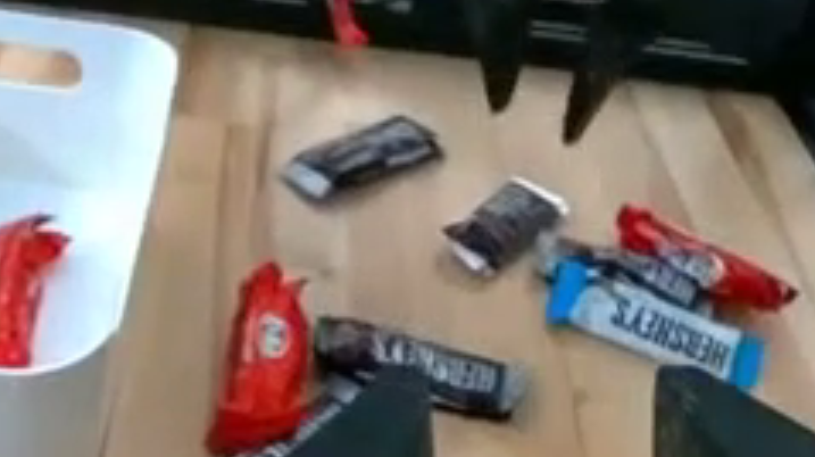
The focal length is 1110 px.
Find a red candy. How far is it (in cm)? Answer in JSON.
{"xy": [728, 274], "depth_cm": 49.5}
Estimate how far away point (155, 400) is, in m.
0.399
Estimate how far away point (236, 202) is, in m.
0.500
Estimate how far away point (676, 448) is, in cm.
9.6
